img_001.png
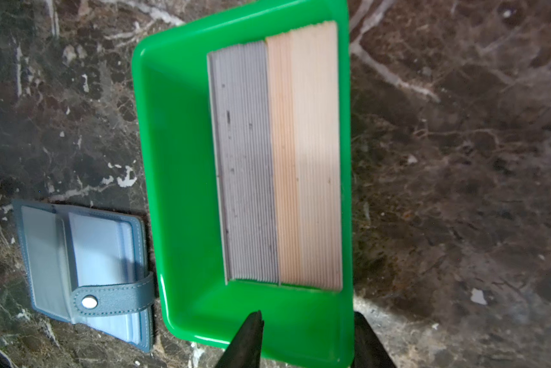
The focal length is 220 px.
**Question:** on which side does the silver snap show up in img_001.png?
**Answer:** left

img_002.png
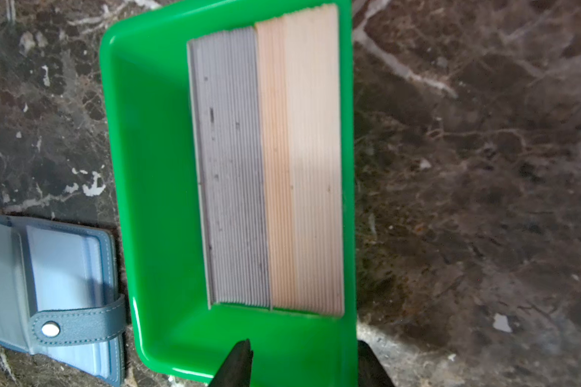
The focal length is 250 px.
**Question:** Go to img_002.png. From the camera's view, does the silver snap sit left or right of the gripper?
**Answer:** left

